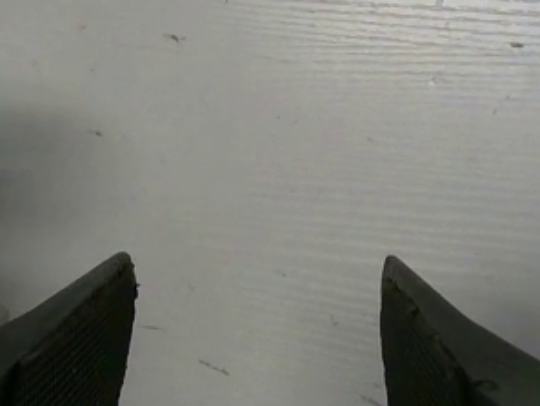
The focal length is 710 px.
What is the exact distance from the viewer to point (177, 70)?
33.0cm

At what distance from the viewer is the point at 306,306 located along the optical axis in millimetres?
318

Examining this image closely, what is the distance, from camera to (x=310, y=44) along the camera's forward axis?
30.6 cm

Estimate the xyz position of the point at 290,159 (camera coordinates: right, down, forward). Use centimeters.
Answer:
(0.9, -1.9, 31.4)

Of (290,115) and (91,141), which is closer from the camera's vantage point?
(290,115)

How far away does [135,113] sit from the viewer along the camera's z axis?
13.42 inches

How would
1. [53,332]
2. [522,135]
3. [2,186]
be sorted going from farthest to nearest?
[2,186] → [522,135] → [53,332]

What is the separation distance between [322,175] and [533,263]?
0.09 meters

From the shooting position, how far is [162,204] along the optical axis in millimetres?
340

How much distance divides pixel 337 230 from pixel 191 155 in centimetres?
7.7

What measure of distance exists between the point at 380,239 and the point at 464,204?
3.8cm

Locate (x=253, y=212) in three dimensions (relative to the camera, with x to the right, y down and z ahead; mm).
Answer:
(-7, 4, 323)

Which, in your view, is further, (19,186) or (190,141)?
(19,186)

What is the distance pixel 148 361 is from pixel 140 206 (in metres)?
0.08

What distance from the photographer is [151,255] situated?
345mm

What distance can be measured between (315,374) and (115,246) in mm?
116

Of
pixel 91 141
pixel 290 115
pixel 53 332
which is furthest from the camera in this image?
pixel 91 141

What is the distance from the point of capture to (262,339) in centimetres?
32.8

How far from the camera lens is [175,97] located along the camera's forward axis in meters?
0.33

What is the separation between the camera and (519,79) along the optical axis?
10.84 inches

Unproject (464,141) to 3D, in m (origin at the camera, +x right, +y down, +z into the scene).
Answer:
(0.079, -0.025, 0.286)

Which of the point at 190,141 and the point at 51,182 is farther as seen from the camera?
the point at 51,182

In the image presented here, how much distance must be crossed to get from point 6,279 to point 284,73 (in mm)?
188
